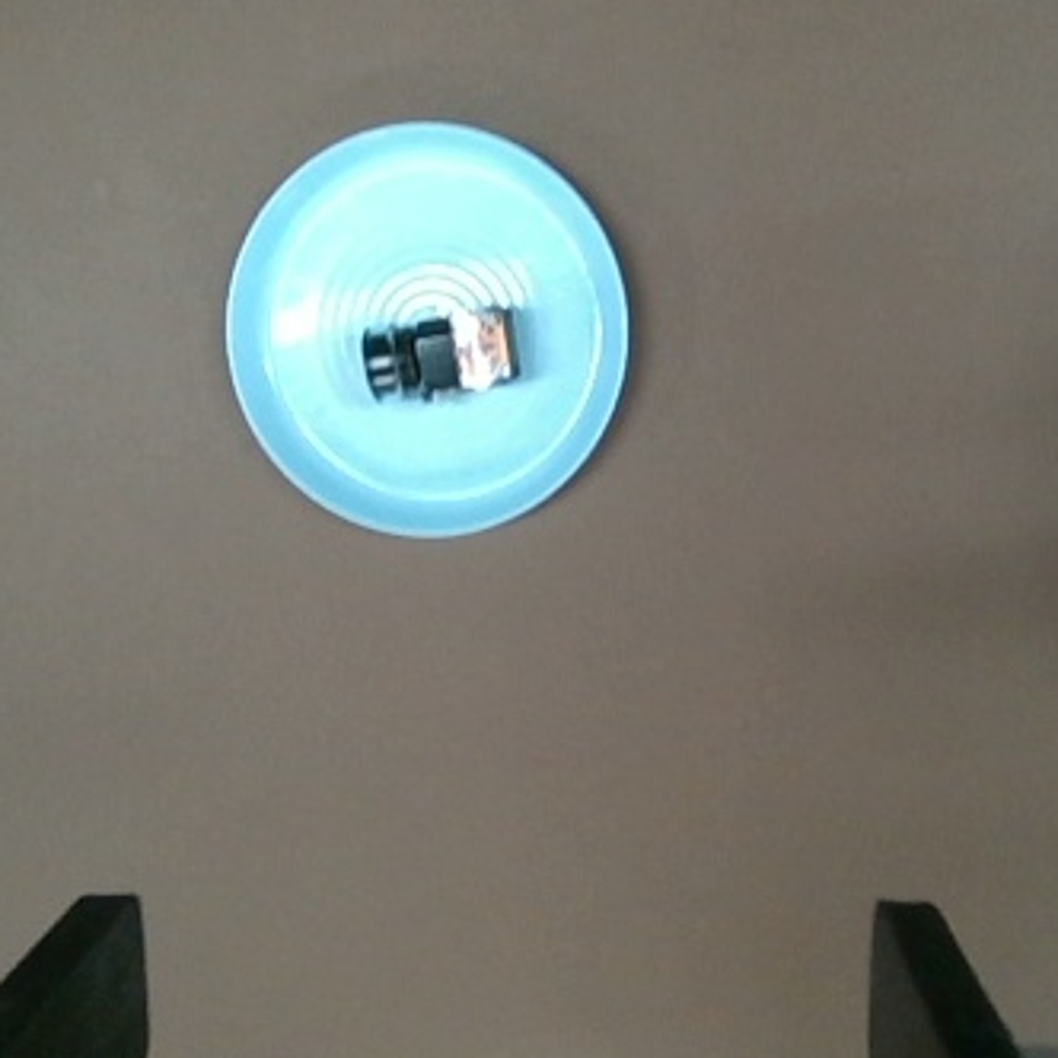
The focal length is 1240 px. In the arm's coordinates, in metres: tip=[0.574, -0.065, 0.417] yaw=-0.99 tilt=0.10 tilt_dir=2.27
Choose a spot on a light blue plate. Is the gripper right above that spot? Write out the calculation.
Light blue plate: pixel (419, 218)
Going straight down, the gripper lands at: (651, 543)
Error right in the picture ≈ -0.103 m
Error up in the picture ≈ 0.151 m
Picture right, in the arm's axes = (cos(yaw), sin(yaw)) = (cos(-0.99), sin(-0.99)) = (0.549, -0.836)
Picture up, in the arm's axes = (-sin(yaw), cos(yaw)) = (0.836, 0.549)
Move = error right × picture right + error up × picture up = -0.103 × (0.549, -0.836) + 0.151 × (0.836, 0.549) = (0.070, 0.169) m
Target = tip + move = (0.574, -0.065) + (0.070, 0.169) = (0.644, 0.104) m
Distance to move = √(0.070² + 0.169²) = 0.183 m
Lined up (within 0.02 m)? 0.183 ≥ 0.02, so no
